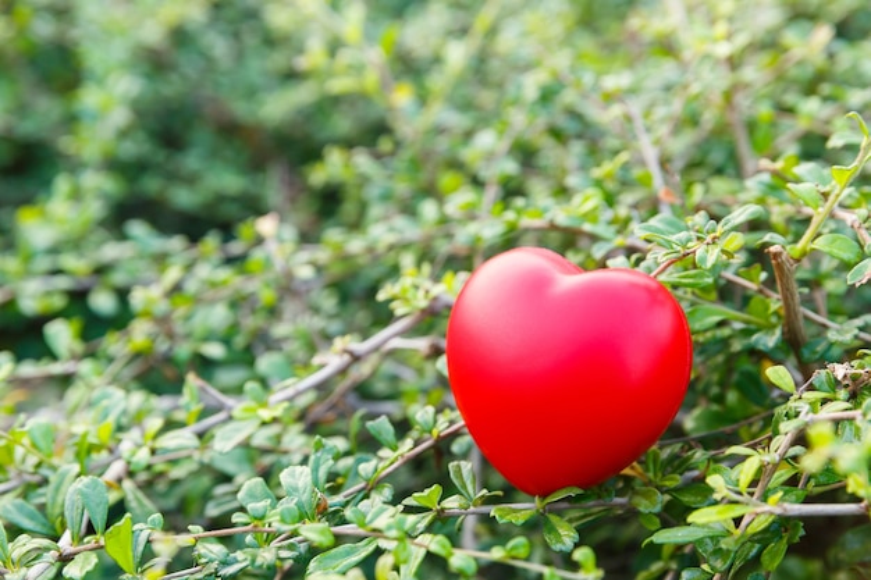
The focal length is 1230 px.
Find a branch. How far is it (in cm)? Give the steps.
Location: (333, 366)
Opposite edges: (180, 430), (450, 302)
Span in pixels = sqrt((450 - 180)**2 + (430 - 302)**2) = 299 px
True span ~ 10.6 cm
Depth = focal length * true span / span in pixels = 1230 * 10.6 / 299 = 43.6 cm
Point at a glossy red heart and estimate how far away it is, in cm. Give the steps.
Location: (564, 367)
Opposite edges: (450, 326), (678, 406)
Span in pixels = sqrt((678 - 450)**2 + (406 - 326)**2) = 242 px
True span ~ 6.8 cm
Depth = focal length * true span / span in pixels = 1230 * 6.8 / 242 = 34.6 cm
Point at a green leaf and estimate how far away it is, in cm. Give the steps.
Location: (686, 534)
Opposite edges: (650, 537), (726, 532)
Span in pixels = sqrt((726 - 650)**2 + (537 - 532)**2) = 76 px
True span ~ 2.1 cm
Depth = focal length * true span / span in pixels = 1230 * 2.1 / 76 = 34.0 cm
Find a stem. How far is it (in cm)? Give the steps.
Location: (789, 302)
Opposite edges: (778, 245), (806, 377)
Span in pixels = sqrt((806 - 778)**2 + (377 - 245)**2) = 135 px
True span ~ 4.0 cm
Depth = focal length * true span / span in pixels = 1230 * 4.0 / 135 = 36.4 cm
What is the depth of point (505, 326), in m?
0.348
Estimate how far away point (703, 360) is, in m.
0.425
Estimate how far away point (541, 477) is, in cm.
36.0
